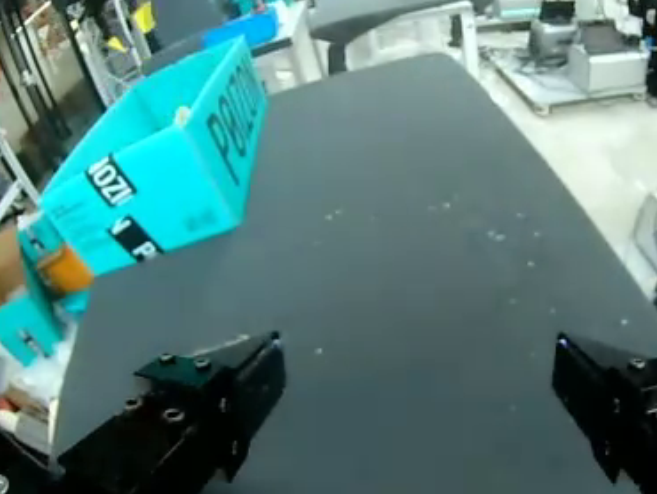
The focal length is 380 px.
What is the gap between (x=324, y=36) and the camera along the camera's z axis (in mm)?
1210

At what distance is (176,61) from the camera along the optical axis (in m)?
1.32

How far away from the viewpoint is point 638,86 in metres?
1.39

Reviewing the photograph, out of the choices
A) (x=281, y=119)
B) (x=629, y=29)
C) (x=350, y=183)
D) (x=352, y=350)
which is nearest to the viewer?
(x=352, y=350)

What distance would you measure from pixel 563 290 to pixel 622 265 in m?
0.07

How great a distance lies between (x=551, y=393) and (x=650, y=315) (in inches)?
4.55

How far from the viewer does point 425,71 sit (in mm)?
649

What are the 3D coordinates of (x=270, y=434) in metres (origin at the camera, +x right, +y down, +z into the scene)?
(-0.055, 0.155, 0.285)

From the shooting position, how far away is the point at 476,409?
0.799 ft

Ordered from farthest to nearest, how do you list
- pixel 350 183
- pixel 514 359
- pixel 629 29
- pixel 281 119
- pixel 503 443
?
pixel 629 29 > pixel 281 119 > pixel 350 183 > pixel 514 359 > pixel 503 443

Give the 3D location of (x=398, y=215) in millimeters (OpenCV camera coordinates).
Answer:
(76, -34, 404)

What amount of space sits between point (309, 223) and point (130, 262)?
289 mm

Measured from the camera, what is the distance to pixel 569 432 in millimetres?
203

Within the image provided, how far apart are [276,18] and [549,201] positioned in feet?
4.50

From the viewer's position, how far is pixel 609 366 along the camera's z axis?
6.6 cm

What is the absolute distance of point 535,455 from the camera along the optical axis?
0.20 metres

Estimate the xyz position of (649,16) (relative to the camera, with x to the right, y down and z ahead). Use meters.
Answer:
(1.746, -1.309, 1.236)

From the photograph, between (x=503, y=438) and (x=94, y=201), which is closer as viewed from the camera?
(x=503, y=438)

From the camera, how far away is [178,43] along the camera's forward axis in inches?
54.61

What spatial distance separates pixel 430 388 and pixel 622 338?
161 millimetres

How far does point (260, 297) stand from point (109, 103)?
4014mm

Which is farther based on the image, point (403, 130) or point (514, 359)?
point (403, 130)
